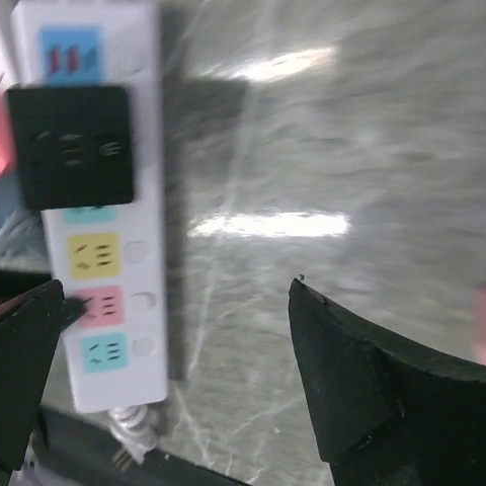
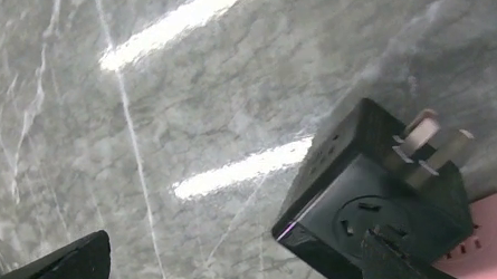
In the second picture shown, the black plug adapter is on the right.
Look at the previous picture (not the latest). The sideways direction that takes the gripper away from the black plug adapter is right.
